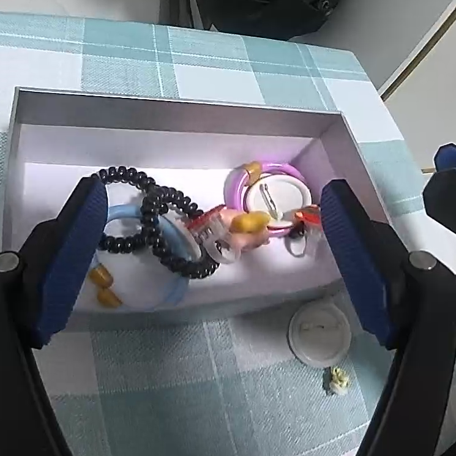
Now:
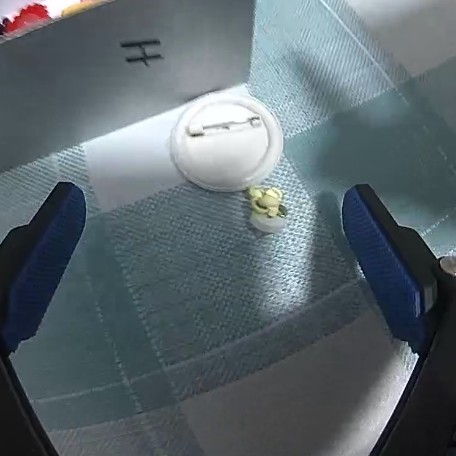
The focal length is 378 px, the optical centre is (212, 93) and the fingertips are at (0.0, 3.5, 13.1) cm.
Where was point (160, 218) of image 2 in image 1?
[275, 379]
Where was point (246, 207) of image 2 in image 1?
[326, 378]
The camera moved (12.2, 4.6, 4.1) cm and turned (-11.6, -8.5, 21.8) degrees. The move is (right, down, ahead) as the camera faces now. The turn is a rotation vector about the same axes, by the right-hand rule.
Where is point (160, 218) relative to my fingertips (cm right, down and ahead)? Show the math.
Same point in image 1: (275, 379)
Lens distortion: too large to triangulate
Estimated depth ≈ 12.6 cm
Right of the camera ≈ -1.8 cm
Down from the camera ≈ 4.4 cm
Offset = (right, down, depth) − fingertips = (-1.8, 4.4, 12.6) − (0.0, 3.5, 13.1) = (-1.8, 0.9, -0.5) cm
If I closed now, would that point be between the fingertips? yes
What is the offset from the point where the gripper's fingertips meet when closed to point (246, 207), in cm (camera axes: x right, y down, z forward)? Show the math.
Same point in image 1: (326, 378)
Lens distortion: too large to triangulate
Estimated depth ≈ 12.8 cm
Right of the camera = (x − centre x) × depth / focal length = (246 − 212) × 12.8 / 378 = 1.2 cm
Down from the camera = (y − centre y) × depth / focal length = (207 − 93) × 12.8 / 378 = 3.9 cm
Offset = (right, down, depth) − fingertips = (1.2, 3.9, 12.8) − (0.0, 3.5, 13.1) = (1.2, 0.4, -0.3) cm
If I closed now, would that point be between the fingertips? yes
